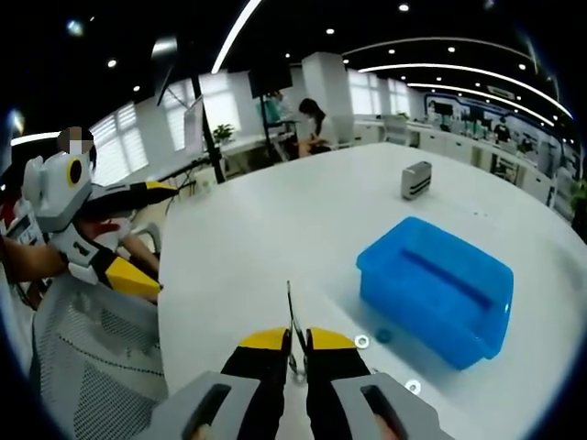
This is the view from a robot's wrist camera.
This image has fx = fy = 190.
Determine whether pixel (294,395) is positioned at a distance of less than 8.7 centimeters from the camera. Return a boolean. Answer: False
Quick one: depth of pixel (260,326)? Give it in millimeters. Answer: 188
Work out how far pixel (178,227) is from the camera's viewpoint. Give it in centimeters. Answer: 42.0
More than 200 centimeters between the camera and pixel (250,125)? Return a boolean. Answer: True
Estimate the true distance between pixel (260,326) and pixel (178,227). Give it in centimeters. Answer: 36.2
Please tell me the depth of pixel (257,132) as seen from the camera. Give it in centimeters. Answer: 387.3
